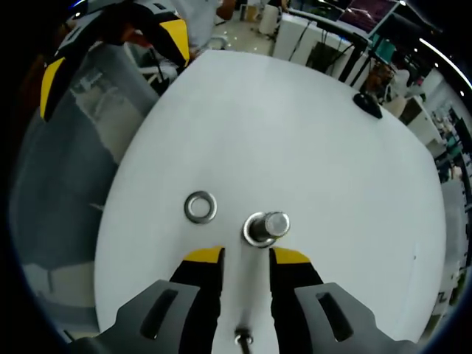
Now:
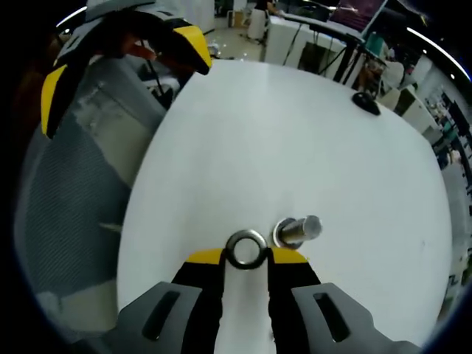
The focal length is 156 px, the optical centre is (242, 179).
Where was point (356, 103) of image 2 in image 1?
[358, 104]
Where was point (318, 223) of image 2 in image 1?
[284, 220]
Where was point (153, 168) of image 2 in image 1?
[139, 152]
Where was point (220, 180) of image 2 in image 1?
[200, 168]
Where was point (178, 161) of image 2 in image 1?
[163, 147]
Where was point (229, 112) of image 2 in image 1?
[221, 101]
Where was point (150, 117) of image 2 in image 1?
[143, 102]
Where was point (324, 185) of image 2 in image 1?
[311, 183]
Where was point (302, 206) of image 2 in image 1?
[283, 202]
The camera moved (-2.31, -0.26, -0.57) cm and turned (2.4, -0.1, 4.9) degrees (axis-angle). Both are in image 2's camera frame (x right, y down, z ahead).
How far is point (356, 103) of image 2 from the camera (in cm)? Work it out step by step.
Match in image 1: (358, 104)
Lens distortion: too large to triangulate
Depth ≈ 29.2 cm
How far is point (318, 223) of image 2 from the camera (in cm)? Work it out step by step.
Match in image 1: (284, 220)
Lens distortion: too large to triangulate
Depth ≈ 10.3 cm
